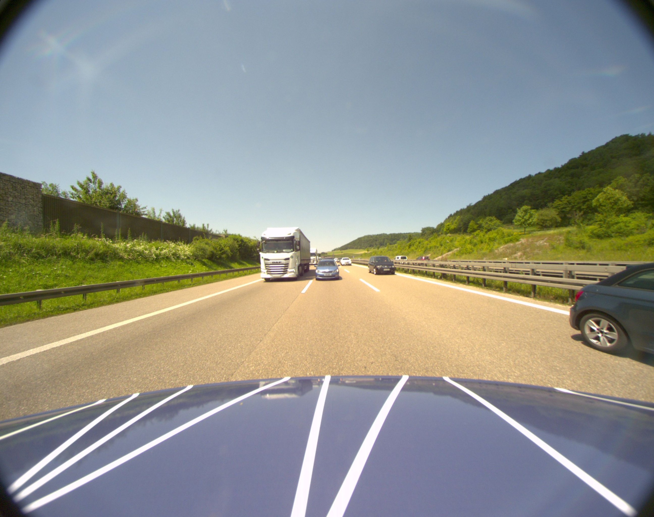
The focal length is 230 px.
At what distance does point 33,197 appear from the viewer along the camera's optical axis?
12.4m

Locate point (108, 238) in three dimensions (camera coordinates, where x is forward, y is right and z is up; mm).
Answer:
(17071, -16355, 1677)

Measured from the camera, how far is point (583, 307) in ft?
11.6

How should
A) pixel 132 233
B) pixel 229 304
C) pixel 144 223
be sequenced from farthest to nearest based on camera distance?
pixel 144 223, pixel 132 233, pixel 229 304

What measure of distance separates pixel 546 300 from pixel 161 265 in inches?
851

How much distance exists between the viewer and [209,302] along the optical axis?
932 centimetres

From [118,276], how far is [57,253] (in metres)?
2.62

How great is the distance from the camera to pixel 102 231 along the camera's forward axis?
1660 centimetres

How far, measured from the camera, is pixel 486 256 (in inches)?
1741

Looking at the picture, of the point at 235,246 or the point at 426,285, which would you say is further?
the point at 235,246

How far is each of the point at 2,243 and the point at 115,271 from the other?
162 inches

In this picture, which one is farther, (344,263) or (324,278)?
(344,263)

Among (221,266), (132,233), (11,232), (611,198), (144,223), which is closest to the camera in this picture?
(11,232)

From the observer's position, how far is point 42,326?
250 inches

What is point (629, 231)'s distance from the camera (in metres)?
26.7

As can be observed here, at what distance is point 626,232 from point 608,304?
38737 mm

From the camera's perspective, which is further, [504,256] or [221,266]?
[504,256]

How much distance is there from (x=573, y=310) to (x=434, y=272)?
12129 mm

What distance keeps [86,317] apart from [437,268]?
19506mm

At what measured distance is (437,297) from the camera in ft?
29.6

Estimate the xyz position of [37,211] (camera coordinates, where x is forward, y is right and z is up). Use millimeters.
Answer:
(12602, -15927, 2735)

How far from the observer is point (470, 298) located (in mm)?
8603

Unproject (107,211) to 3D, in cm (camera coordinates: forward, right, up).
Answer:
(1697, -1633, 362)
